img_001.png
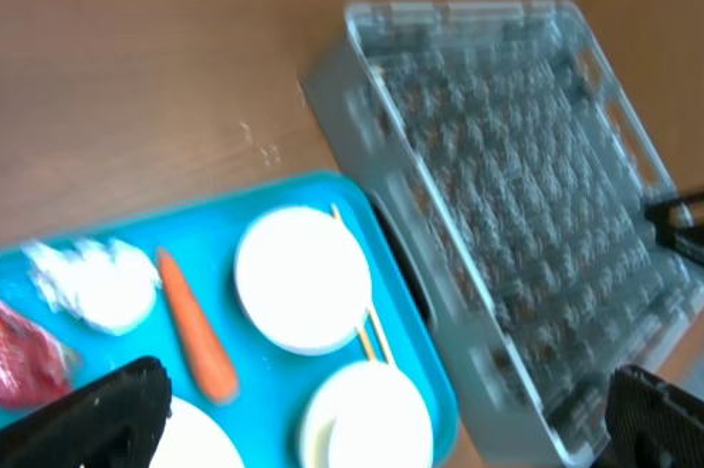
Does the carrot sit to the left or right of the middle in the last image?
left
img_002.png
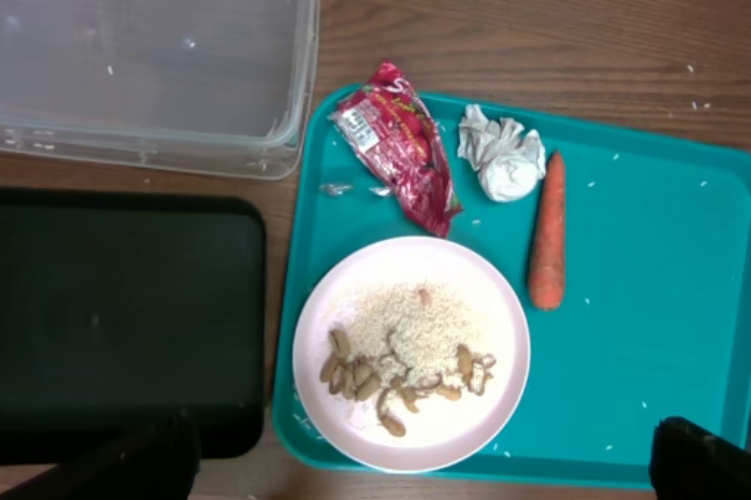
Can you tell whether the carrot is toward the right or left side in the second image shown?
right
